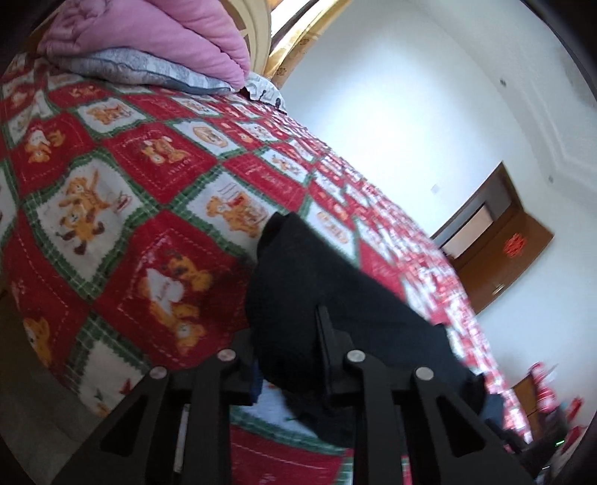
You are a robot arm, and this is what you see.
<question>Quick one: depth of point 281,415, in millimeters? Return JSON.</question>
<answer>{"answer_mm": 111}</answer>
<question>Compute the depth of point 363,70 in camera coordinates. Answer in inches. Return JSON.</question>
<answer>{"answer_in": 64.6}</answer>
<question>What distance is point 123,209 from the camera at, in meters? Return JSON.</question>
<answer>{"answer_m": 0.119}</answer>
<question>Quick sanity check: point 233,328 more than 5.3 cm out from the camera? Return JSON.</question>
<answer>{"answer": true}</answer>
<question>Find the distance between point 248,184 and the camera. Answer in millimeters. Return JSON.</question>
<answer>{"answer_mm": 221}</answer>
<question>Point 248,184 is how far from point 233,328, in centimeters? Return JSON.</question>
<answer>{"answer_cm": 14.9}</answer>
